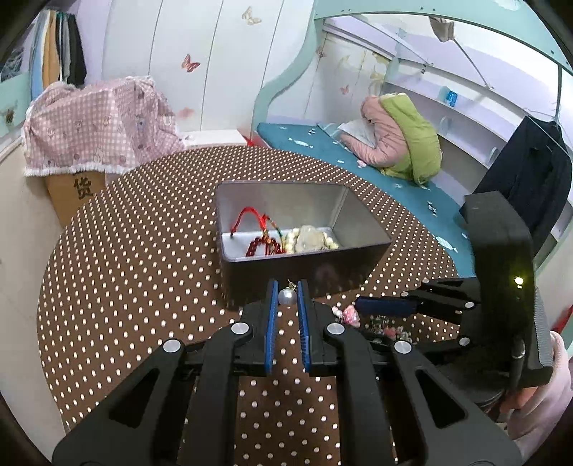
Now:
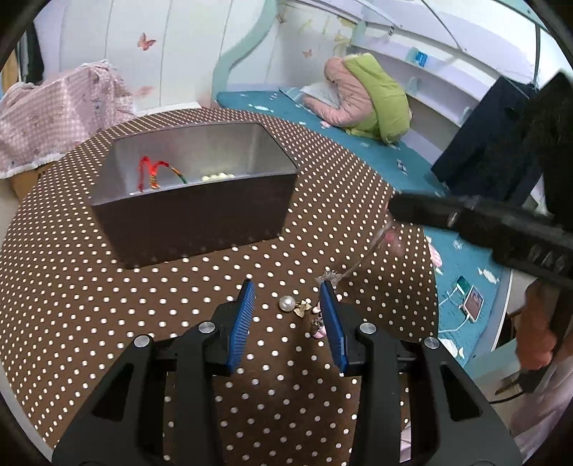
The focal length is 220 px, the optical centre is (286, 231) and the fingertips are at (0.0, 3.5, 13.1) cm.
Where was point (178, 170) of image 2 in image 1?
[276, 223]
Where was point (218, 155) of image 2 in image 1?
[304, 210]
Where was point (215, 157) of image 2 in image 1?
[301, 212]
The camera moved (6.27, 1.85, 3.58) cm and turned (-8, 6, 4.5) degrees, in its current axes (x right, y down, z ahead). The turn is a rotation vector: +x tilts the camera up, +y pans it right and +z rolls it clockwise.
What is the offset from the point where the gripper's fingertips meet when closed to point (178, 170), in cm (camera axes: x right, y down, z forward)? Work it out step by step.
Same point in image 1: (276, 223)
Lens distortion: too large to triangulate
Estimated depth ~ 19.7 cm
Right of the camera ~ -11.0 cm
Down from the camera ~ -6.2 cm
From the fingertips = (right, down, depth) - fingertips = (-11.0, -6.2, 19.7) - (0.0, 3.5, 13.1) = (-11.0, -9.7, 6.6) cm
Would closing now pinch that exact spot? no
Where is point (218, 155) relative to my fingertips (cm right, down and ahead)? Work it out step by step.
Same point in image 1: (304, 210)
Lens distortion: too large to triangulate
Estimated depth ~ 20.7 cm
Right of the camera ~ -7.0 cm
Down from the camera ~ -7.7 cm
From the fingertips = (right, down, depth) - fingertips = (-7.0, -7.7, 20.7) - (0.0, 3.5, 13.1) = (-7.0, -11.2, 7.6) cm
Would closing now pinch that exact spot? no
